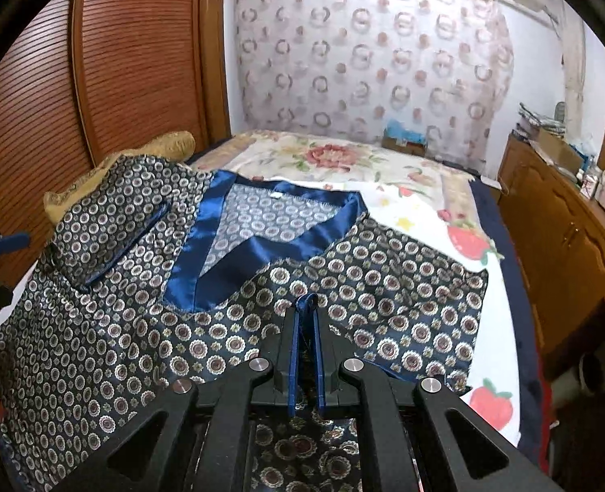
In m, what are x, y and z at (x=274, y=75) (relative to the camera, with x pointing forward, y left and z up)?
(1.826, 0.247, 1.462)

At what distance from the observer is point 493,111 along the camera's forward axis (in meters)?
1.320

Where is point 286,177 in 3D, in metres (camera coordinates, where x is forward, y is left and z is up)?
(1.022, 0.065, 0.279)

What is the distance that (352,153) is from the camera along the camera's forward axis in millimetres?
1244

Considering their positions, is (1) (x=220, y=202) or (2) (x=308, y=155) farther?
(2) (x=308, y=155)

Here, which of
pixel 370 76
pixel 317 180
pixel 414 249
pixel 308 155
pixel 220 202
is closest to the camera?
pixel 414 249

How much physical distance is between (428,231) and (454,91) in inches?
72.04

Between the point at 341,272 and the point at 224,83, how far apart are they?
2.444 meters

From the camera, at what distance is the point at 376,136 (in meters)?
1.871

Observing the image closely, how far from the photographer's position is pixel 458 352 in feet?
0.525

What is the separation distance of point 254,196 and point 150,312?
206 mm

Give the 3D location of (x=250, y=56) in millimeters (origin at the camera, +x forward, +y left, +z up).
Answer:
(1755, 462, 1677)

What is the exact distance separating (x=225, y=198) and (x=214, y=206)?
0.076ft

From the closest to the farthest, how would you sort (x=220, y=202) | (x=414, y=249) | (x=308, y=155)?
(x=414, y=249) → (x=220, y=202) → (x=308, y=155)

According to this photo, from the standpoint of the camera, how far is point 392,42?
134.7 cm

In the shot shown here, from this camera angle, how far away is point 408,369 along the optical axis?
15.9 cm

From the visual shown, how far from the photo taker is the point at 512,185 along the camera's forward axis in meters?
1.368

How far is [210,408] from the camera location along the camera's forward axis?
0.214ft

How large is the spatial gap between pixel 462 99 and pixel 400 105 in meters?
0.510

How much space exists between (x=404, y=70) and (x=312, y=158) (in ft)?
3.870

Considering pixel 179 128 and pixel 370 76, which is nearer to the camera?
pixel 179 128

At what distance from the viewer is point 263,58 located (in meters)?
1.745

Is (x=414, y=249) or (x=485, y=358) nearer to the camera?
(x=485, y=358)
